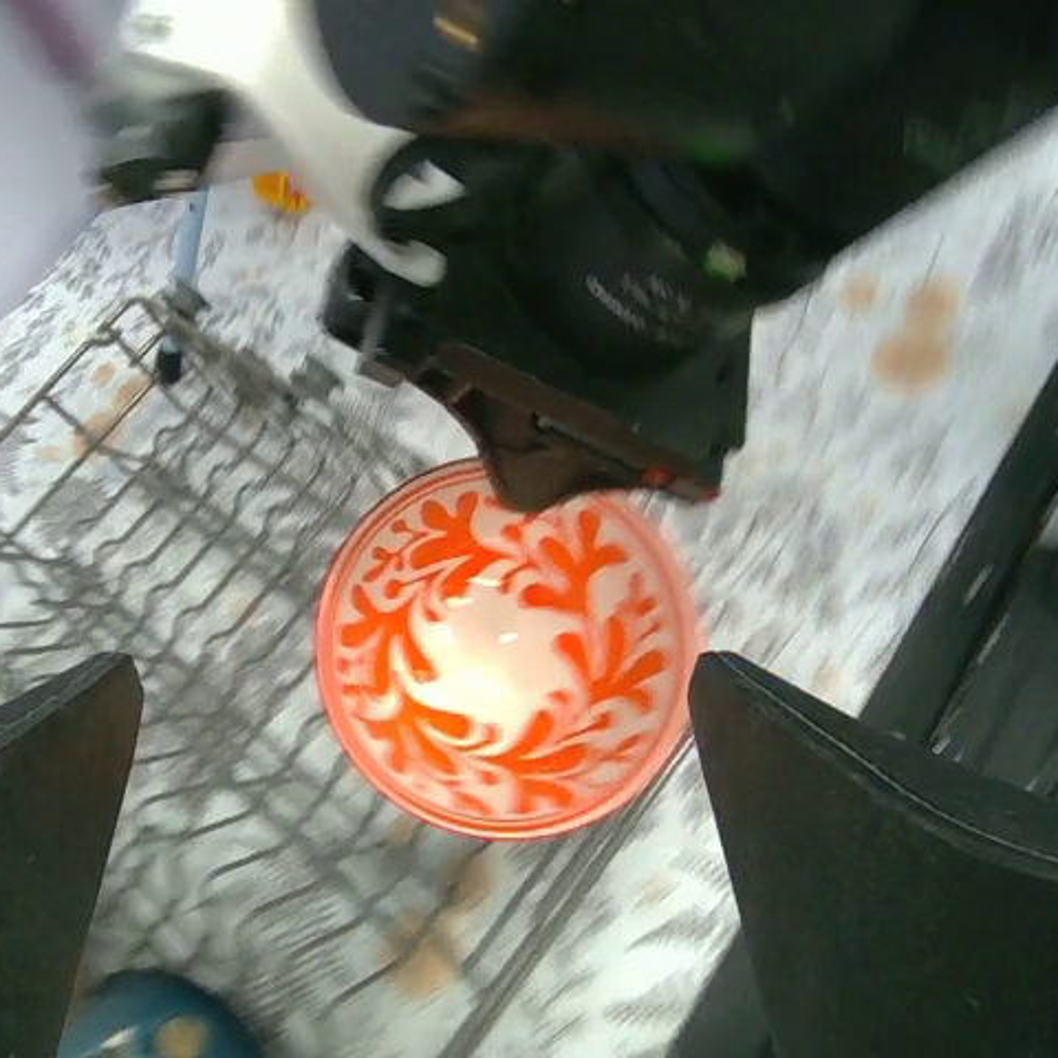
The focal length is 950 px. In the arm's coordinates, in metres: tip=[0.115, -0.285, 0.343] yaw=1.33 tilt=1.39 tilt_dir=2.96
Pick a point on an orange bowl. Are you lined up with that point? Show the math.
Orange bowl: at (503, 638)
Going straight down, the gripper lands at: (631, 924)
Offset right in the picture ≈ -0.019 m
Offset up in the picture ≈ 0.073 m
Picture right, in the arm's axes = (cos(yaw), sin(yaw)) = (cos(1.33), sin(1.33)) = (0.238, 0.971)
Picture up, in the arm's axes = (-sin(yaw), cos(yaw)) = (-0.971, 0.238)
Move = offset right · picture right + offset up · picture up = -0.019 · (0.238, 0.971) + 0.073 · (-0.971, 0.238) = (-0.075, -0.001) m
Goal = tip + move = (0.115, -0.285) + (-0.075, -0.001) = (0.040, -0.286) m
Length of the move = √((-0.075)² + (-0.001)²) = 0.075 m
Lined up (within 0.02 m)? 0.075 ≥ 0.02, so no
